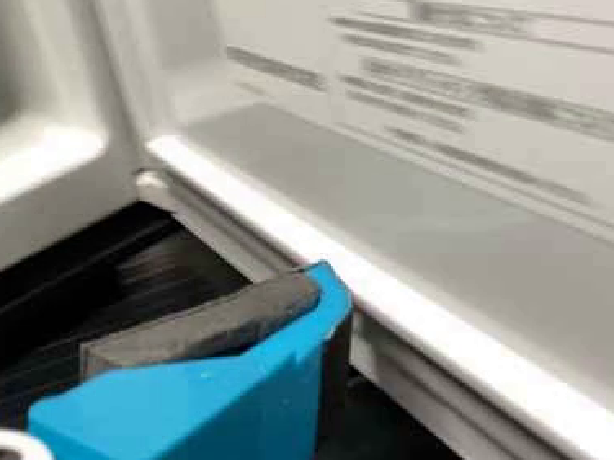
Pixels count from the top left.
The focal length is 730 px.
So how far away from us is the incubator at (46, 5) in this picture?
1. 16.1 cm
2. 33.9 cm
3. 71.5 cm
2.

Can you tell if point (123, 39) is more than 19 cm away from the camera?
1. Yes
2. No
1.

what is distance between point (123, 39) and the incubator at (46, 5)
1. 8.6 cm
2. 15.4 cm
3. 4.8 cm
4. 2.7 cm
3.

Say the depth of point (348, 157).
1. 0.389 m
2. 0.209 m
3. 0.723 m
2.

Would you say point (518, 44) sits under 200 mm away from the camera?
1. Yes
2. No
1.

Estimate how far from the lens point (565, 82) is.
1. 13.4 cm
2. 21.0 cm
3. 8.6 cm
1.

